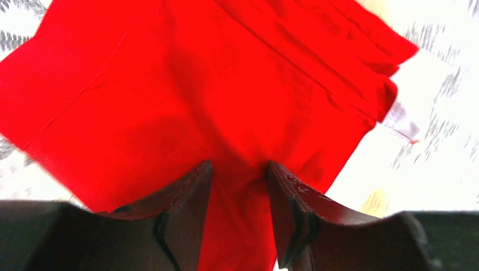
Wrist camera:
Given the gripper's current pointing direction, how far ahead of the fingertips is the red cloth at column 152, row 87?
2.9 cm

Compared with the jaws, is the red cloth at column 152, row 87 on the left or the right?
left

